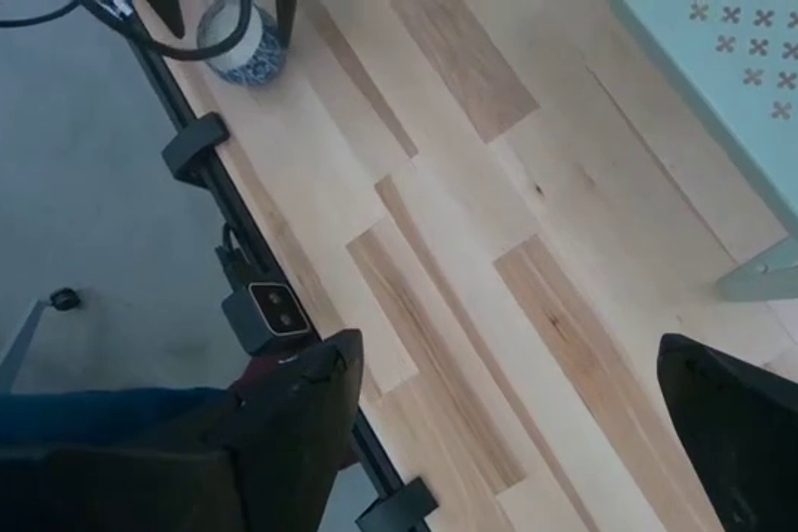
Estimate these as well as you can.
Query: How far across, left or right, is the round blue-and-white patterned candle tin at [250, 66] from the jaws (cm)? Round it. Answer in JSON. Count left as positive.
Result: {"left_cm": 18}
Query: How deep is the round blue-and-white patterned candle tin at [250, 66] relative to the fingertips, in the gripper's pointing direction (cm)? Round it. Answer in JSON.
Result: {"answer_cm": 30}
